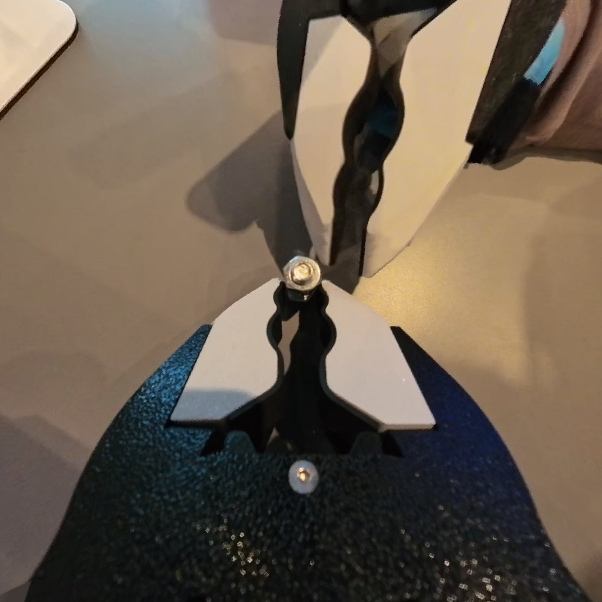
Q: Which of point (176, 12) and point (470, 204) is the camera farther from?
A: point (176, 12)
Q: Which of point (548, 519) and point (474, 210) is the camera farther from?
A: point (474, 210)
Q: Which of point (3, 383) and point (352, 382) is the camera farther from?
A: point (3, 383)
